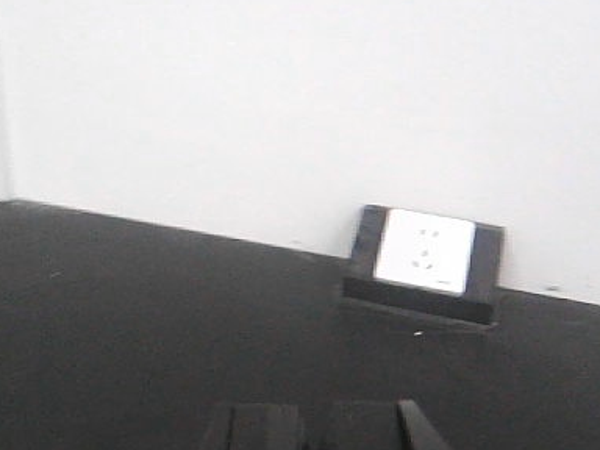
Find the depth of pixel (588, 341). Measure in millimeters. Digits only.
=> 711
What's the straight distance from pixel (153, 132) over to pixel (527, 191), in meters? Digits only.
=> 0.396
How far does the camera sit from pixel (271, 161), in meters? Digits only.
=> 0.815
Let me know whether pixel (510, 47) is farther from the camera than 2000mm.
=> Nope
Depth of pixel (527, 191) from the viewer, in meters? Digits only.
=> 0.756
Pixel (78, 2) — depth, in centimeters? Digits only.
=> 80.5
